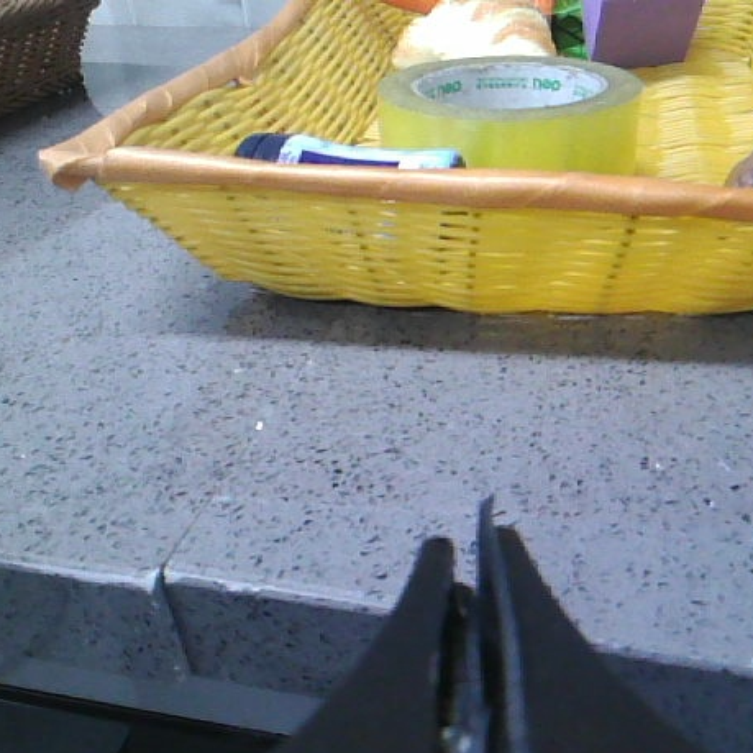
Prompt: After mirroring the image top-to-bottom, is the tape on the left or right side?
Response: right

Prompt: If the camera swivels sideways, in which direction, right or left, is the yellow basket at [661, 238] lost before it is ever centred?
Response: left

